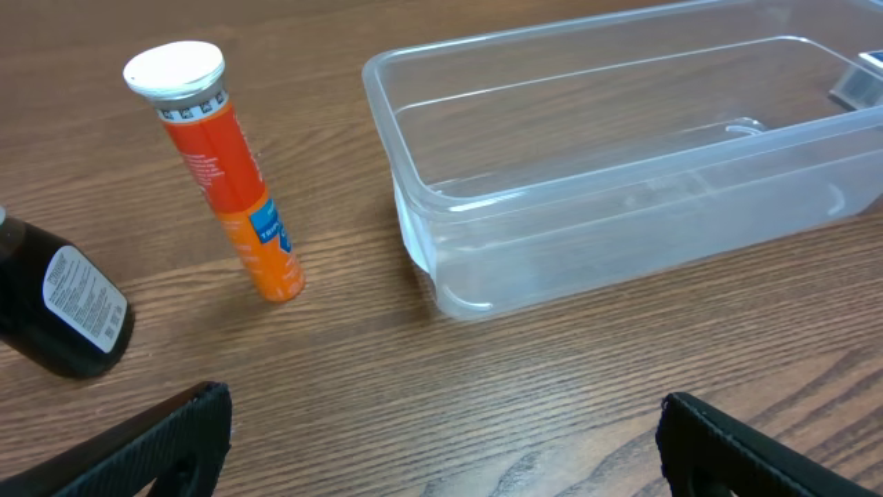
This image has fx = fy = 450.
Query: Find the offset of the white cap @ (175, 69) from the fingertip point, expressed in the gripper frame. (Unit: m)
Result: left 0.096 m, up 0.060 m and forward 0.101 m
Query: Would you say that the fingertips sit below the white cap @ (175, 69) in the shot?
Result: yes
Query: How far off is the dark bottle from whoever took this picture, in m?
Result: 0.203 m
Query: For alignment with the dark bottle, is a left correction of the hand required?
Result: yes
